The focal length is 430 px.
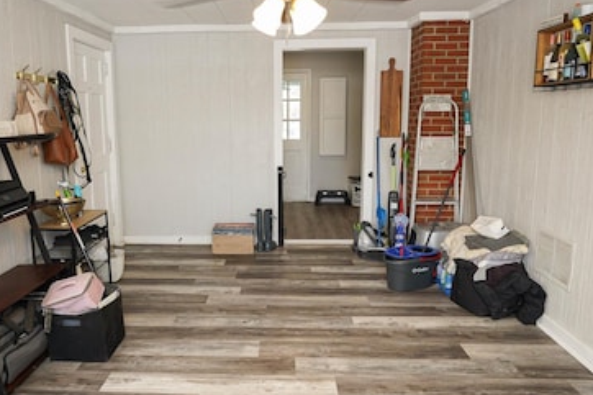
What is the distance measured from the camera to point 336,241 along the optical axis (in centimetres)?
504

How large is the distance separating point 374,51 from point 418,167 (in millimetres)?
1327

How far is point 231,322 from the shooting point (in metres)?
3.06

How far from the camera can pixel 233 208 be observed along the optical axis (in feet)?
15.9

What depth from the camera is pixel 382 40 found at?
14.9ft

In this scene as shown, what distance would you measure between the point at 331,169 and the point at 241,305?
4.36m

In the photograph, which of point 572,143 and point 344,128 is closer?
point 572,143

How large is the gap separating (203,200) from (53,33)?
7.38 ft

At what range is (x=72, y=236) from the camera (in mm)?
3057

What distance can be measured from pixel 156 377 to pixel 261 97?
310 cm

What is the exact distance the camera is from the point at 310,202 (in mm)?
7307

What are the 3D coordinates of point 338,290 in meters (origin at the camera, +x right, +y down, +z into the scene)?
(0.33, 0.78, 3.65)

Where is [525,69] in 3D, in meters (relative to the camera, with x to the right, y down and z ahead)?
(1.69, -0.96, 3.30)

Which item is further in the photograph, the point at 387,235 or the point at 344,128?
the point at 344,128

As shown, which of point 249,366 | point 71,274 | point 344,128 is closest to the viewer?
point 249,366

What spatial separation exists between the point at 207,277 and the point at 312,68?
440 centimetres

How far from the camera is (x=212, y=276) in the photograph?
3.93 m

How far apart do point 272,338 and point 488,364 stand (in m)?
1.30

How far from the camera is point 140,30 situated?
174 inches

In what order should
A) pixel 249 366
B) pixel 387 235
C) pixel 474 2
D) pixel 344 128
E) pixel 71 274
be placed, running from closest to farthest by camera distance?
pixel 249 366
pixel 71 274
pixel 474 2
pixel 387 235
pixel 344 128

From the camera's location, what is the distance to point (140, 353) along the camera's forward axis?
262cm

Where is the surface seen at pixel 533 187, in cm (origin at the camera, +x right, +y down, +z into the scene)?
(170, -8, 325)

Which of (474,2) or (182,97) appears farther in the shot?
(182,97)
